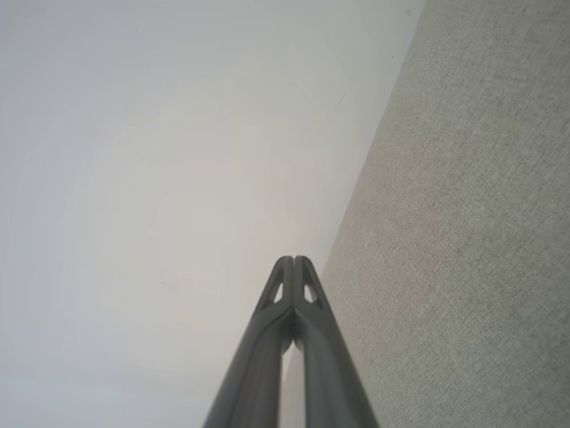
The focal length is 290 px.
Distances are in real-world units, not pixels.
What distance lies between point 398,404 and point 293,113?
43.9cm

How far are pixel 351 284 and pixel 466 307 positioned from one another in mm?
171

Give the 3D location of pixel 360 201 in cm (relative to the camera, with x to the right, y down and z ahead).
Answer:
(9.3, -1.5, 36.0)

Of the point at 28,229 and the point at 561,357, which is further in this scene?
the point at 28,229

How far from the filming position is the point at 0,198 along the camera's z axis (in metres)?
0.505

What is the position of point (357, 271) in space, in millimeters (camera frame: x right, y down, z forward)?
(80, 65, 323)

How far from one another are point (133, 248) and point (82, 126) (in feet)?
0.787

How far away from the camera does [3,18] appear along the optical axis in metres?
0.393

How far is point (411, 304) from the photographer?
217mm

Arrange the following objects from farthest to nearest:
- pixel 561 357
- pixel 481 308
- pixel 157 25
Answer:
pixel 157 25 → pixel 481 308 → pixel 561 357

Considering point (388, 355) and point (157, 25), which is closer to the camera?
point (388, 355)

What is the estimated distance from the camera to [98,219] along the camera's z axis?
55.3 cm

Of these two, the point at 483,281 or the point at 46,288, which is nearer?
the point at 483,281

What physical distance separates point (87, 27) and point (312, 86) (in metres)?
0.340

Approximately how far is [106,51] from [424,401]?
559mm

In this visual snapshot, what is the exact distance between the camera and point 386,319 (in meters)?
0.246

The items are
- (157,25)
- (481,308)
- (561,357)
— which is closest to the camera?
(561,357)

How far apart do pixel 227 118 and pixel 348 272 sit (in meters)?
0.324

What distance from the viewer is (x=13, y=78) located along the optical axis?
42.6cm

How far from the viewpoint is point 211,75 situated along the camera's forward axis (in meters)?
0.468

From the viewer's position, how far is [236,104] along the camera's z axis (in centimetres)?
49.0

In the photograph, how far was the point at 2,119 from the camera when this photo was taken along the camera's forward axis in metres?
0.449

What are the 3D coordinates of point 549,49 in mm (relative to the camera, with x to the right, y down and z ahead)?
(136, -85, 142)
